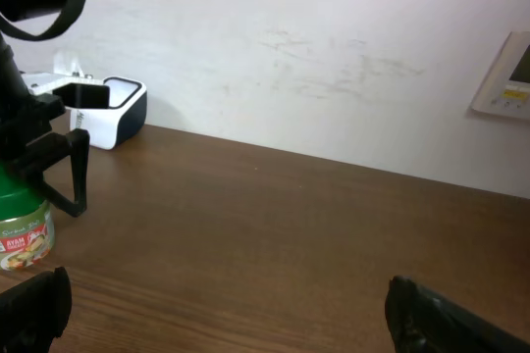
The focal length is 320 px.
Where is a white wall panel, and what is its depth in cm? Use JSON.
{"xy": [508, 73], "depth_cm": 50.5}
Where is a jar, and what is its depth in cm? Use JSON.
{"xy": [4, 218], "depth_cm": 26.3}
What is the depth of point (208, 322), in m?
0.28
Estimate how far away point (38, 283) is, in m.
0.09
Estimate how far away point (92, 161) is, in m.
0.49
